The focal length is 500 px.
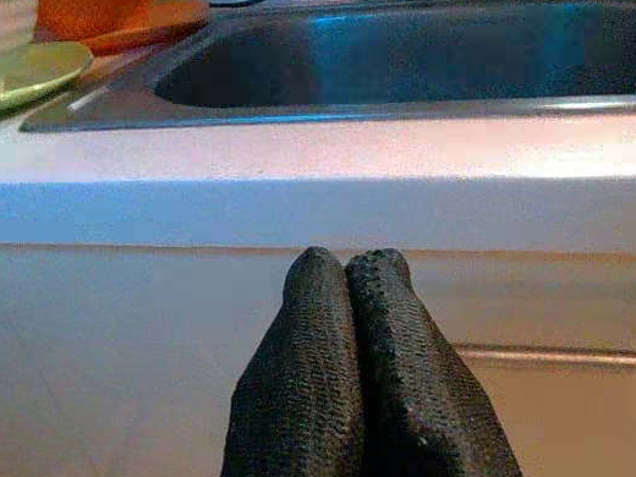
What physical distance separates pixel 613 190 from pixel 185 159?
0.568 feet

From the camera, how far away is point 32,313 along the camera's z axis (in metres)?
0.277

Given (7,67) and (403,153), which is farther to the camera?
(7,67)

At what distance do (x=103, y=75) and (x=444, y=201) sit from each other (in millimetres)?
310

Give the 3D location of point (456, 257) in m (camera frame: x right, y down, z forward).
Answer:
(0.057, 0.008, 0.202)

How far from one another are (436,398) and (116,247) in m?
0.203

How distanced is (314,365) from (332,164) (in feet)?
0.477

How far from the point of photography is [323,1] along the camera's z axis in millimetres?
622

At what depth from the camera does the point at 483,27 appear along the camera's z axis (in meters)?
0.532

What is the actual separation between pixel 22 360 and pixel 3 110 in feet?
0.521

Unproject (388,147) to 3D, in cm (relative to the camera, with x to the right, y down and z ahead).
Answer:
(3.0, -3.9, 20.8)

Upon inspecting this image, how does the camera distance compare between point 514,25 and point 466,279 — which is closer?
point 466,279

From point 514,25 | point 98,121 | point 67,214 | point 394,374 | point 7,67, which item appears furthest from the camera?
point 514,25

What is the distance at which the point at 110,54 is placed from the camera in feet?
1.518

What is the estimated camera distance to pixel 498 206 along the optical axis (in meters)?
0.186

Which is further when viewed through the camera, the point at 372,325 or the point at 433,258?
the point at 433,258

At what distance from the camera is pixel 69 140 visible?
25.3cm

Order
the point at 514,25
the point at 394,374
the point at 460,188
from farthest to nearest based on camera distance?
1. the point at 514,25
2. the point at 460,188
3. the point at 394,374

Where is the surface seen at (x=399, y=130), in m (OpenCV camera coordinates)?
(0.037, -0.050, 0.222)

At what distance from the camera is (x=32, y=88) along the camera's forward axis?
30.0 centimetres

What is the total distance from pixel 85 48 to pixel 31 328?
0.243 m

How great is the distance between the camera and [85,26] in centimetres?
48.9

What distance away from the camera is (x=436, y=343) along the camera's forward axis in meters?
0.072
